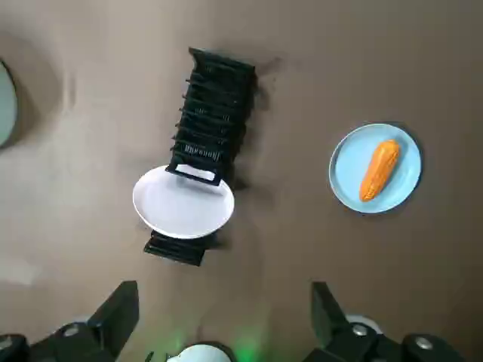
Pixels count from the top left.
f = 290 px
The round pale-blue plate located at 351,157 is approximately 18 cm in width.
